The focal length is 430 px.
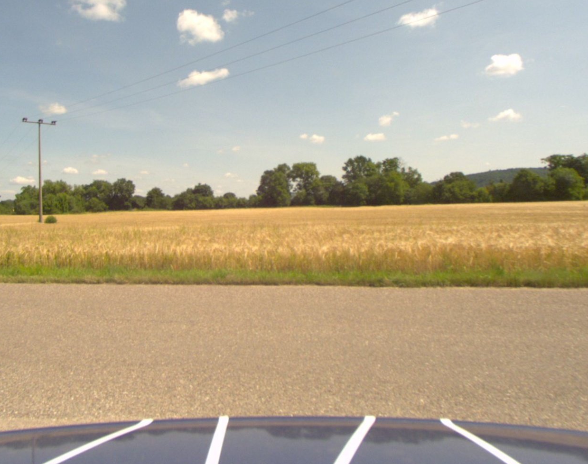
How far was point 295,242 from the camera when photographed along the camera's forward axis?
38.2ft

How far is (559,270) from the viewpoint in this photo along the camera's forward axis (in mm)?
9251

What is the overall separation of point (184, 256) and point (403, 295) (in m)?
4.68

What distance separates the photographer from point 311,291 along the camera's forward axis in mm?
7666

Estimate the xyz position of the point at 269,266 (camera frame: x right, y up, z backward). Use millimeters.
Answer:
(-589, -722, -9324)

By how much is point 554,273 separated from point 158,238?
33.1ft

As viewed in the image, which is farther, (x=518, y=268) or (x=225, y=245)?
(x=225, y=245)

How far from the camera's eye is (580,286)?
791 centimetres

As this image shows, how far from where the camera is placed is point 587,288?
751 centimetres

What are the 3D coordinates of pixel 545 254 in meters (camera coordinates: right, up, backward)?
(4.79, -0.40, -9.45)

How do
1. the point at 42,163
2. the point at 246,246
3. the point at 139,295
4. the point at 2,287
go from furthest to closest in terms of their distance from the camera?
the point at 42,163, the point at 246,246, the point at 2,287, the point at 139,295

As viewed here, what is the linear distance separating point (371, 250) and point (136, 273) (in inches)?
203

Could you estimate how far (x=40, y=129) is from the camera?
4650 cm

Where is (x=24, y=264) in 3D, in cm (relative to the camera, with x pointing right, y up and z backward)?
(-648, -80, -955)

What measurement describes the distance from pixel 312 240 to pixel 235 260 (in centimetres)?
294

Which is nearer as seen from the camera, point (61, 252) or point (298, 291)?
point (298, 291)

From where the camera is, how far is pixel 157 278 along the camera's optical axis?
8316 mm

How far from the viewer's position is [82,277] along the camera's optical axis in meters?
8.57

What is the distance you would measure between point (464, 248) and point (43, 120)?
5160cm

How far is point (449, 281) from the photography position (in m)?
8.33

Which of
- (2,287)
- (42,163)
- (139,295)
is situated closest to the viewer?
(139,295)

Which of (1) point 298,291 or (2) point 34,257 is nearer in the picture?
(1) point 298,291

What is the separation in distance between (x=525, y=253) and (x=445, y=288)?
2814 mm
